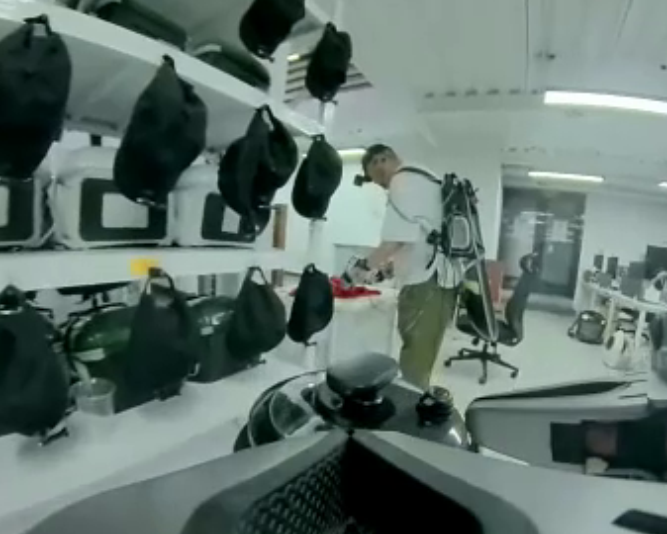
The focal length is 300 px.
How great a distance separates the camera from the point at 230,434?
0.66 m

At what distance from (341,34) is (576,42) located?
7.680ft

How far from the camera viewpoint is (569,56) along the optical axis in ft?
6.17

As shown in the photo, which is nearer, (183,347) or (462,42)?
(183,347)

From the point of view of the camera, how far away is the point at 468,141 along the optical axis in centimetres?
420.1

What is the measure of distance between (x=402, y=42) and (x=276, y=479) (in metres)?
3.11

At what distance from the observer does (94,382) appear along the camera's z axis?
1.811 ft

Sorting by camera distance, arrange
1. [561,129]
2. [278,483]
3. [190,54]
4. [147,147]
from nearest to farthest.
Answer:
1. [278,483]
2. [147,147]
3. [190,54]
4. [561,129]

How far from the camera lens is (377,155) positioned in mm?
1655

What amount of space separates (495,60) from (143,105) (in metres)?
3.08

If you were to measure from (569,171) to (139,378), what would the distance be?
5585mm

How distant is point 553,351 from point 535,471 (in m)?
4.04

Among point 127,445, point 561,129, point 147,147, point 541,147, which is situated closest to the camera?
point 147,147

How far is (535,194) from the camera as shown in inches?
182.19

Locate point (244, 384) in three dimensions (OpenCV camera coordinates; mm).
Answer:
(-286, 374, 896)

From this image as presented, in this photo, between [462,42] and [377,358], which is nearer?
[377,358]

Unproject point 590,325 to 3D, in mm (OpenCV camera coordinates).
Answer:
(3631, 797, 3372)

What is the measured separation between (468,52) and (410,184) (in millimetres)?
1980

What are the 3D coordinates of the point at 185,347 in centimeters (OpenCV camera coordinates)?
(-28.7, 15.2, 53.4)

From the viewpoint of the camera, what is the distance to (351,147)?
187.63 inches

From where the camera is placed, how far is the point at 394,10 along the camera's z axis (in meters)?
1.91

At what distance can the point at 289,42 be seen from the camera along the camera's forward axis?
3.431ft

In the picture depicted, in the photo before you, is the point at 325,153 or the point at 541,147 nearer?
the point at 325,153
